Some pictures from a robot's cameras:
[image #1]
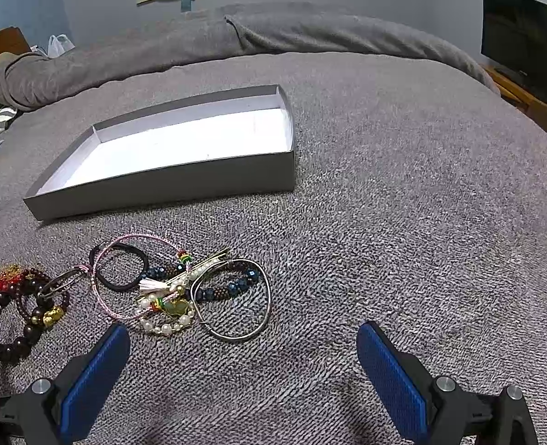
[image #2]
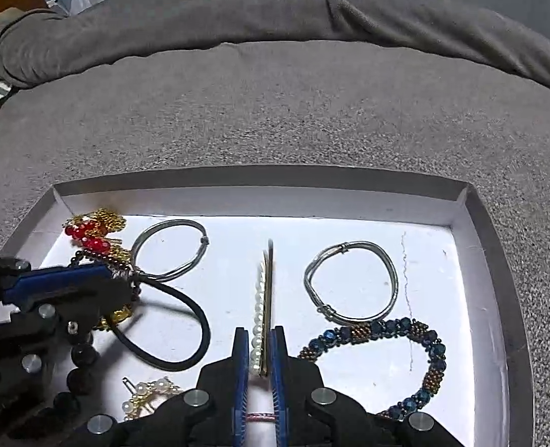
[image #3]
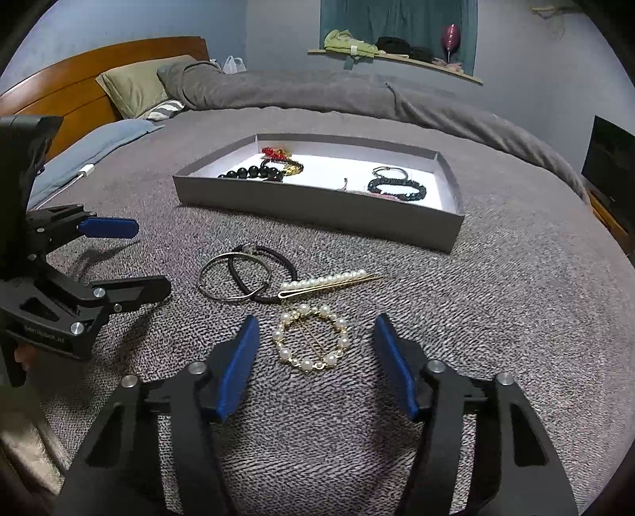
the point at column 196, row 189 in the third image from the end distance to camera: 22.5 cm
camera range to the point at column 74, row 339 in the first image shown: 13.9 cm
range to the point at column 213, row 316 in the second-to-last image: 14.7 cm
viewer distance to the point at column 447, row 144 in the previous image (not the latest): 23.7 cm
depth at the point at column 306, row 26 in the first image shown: 64.7 cm
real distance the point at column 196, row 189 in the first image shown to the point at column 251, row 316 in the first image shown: 12.0 cm
